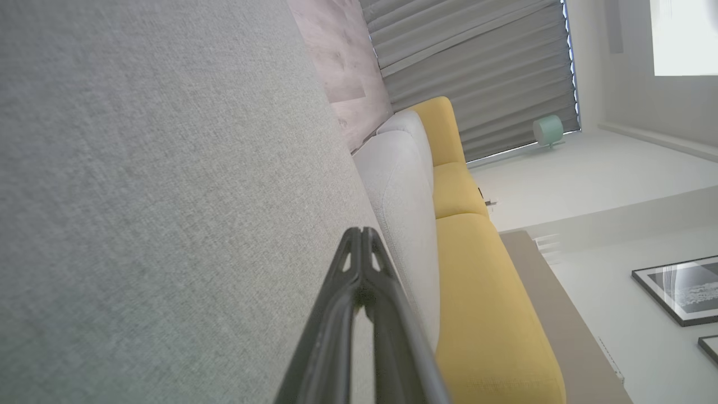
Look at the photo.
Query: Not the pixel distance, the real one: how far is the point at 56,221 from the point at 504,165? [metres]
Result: From the point at 56,221 to the point at 504,165 it is 3.47 m.
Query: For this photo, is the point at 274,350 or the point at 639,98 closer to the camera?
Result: Depth-wise, of the point at 274,350 and the point at 639,98, the nearer is the point at 274,350.
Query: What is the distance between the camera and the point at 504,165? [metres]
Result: In this image, the depth of the point at 504,165 is roughly 3.05 m.
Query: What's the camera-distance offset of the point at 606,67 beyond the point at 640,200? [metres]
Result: The distance from the camera to the point at 606,67 minus the distance to the point at 640,200 comes out to 1.11 m.
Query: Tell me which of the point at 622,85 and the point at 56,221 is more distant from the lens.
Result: For the point at 622,85 versus the point at 56,221, the deeper object is the point at 622,85.
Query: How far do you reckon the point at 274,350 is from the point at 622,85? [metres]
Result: The real-world distance between the point at 274,350 and the point at 622,85 is approximately 3.89 m.
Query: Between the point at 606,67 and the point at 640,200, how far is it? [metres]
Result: A straight line from the point at 640,200 to the point at 606,67 would be 2.04 m long.
